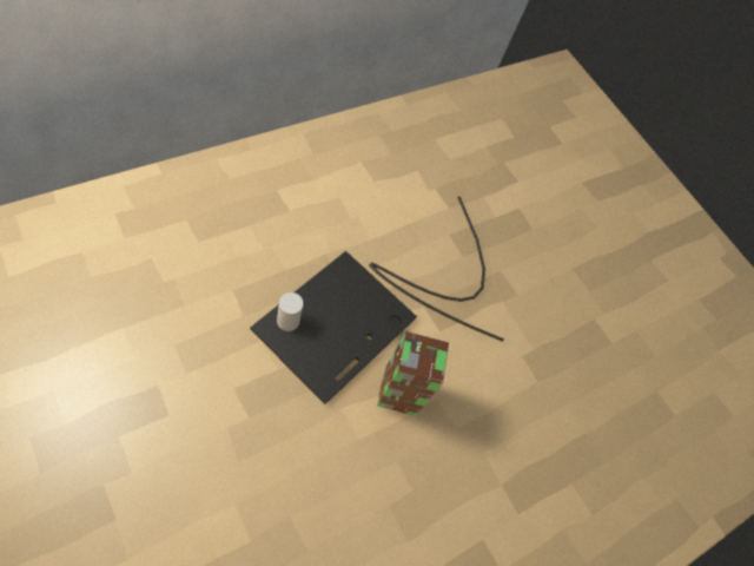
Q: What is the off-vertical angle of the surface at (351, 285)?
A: 90 deg
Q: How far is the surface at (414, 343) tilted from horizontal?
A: 0 deg
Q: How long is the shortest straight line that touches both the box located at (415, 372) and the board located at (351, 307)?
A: 21 millimetres
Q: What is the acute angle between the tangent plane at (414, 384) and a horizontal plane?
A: 90 deg
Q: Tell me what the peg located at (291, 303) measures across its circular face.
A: 31 millimetres
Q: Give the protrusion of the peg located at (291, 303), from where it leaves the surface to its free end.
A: 56 millimetres
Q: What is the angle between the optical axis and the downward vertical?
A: 31 deg
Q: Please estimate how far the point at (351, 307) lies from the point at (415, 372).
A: 198 millimetres
